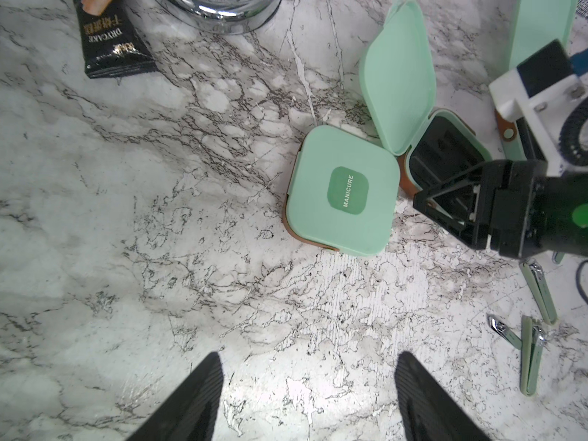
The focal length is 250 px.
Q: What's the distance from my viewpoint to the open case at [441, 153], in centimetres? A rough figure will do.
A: About 27 cm
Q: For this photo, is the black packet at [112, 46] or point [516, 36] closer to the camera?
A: The black packet at [112, 46]
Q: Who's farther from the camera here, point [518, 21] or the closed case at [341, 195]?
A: Point [518, 21]
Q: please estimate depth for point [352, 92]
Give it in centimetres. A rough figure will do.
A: About 28 cm
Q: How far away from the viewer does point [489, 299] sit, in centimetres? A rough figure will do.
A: About 29 cm
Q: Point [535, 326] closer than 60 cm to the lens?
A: Yep
